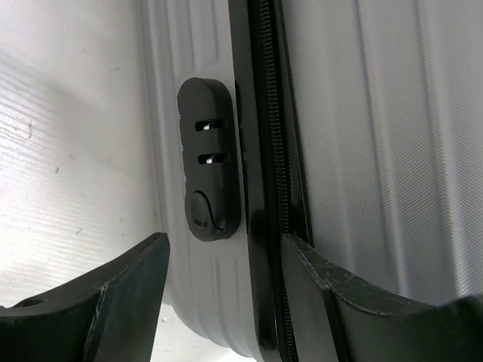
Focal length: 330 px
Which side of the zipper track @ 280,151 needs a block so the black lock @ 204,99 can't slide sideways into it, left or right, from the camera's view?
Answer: left
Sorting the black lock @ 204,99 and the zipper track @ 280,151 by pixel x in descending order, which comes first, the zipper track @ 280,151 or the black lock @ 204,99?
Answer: the zipper track
